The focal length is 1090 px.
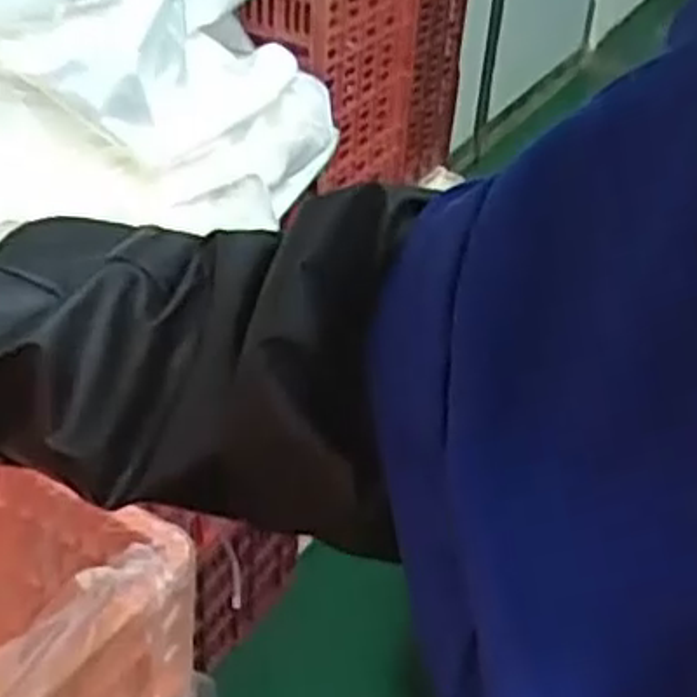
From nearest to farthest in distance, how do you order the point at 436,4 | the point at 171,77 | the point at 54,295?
the point at 54,295, the point at 171,77, the point at 436,4

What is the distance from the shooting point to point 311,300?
334 mm

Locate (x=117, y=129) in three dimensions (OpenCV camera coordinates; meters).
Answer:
(-0.198, -0.187, 0.914)

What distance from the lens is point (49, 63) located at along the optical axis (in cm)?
86.2

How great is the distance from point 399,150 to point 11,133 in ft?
2.278

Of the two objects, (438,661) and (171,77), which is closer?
(438,661)

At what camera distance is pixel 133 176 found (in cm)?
95.5

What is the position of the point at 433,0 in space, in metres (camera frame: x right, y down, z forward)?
(0.115, -0.472, 1.459)

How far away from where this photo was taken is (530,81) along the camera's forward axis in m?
2.743

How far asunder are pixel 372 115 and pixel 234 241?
39.96 inches

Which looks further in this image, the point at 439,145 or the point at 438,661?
the point at 439,145

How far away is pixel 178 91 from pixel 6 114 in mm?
150

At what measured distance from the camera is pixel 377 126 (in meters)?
1.377

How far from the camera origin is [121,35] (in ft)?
2.859

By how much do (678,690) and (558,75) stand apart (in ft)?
8.934

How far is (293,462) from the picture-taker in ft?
1.143

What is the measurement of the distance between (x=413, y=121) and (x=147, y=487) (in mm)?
1258

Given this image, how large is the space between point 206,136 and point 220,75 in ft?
0.239

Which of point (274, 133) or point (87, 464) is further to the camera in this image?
point (274, 133)

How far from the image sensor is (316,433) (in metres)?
0.337

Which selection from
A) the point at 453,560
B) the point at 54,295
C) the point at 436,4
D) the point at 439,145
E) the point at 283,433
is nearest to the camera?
the point at 453,560

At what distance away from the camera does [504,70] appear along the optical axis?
8.584ft

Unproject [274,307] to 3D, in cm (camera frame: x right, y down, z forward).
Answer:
(-2.3, -1.3, 33.7)
